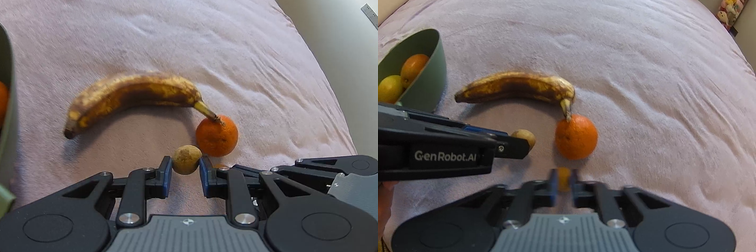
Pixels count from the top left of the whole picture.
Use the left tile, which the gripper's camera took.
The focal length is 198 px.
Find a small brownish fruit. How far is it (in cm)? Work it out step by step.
Position in the image: (186, 159)
Edges: (180, 174), (191, 145)
Apparent size = sqrt((191 - 180)**2 + (174 - 145)**2) = 31 px
Actual size ~ 2.5 cm
Depth = focal length * actual size / apparent size = 198 * 2.5 / 31 = 16.0 cm
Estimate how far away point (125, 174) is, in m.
0.17
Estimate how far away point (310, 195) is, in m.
0.06
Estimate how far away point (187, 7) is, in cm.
36.1
